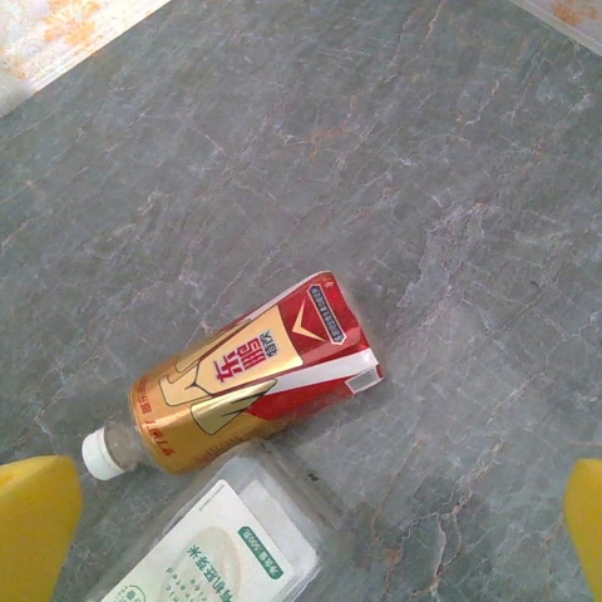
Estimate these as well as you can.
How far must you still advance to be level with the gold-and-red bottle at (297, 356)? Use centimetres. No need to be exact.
About 15 cm.
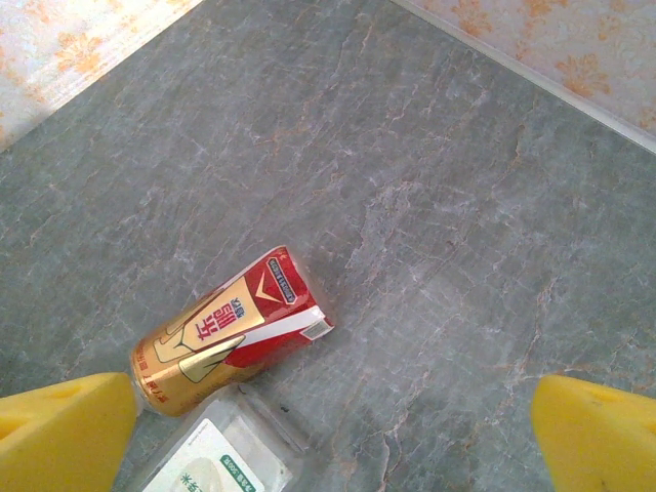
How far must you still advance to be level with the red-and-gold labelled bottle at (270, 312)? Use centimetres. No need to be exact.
About 15 cm.
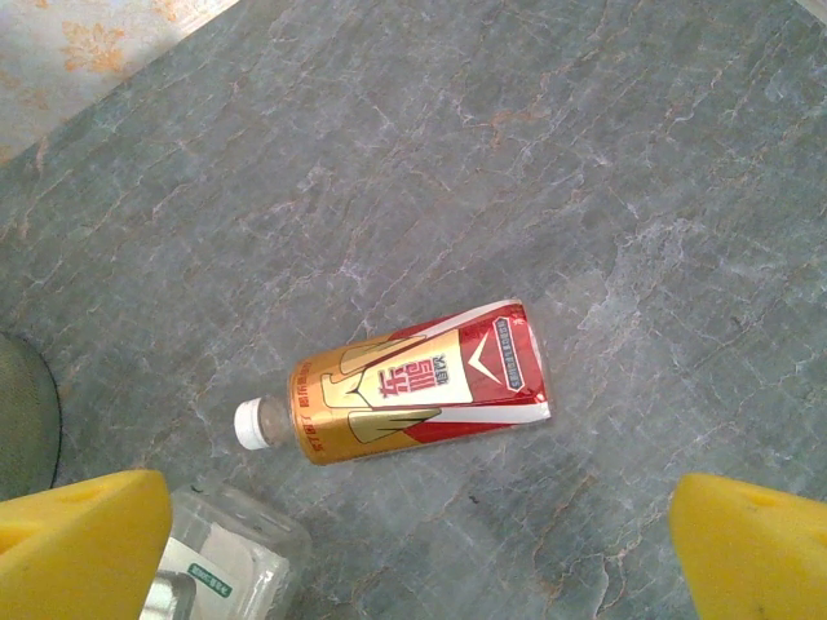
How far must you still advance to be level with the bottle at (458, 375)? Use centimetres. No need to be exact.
About 15 cm.
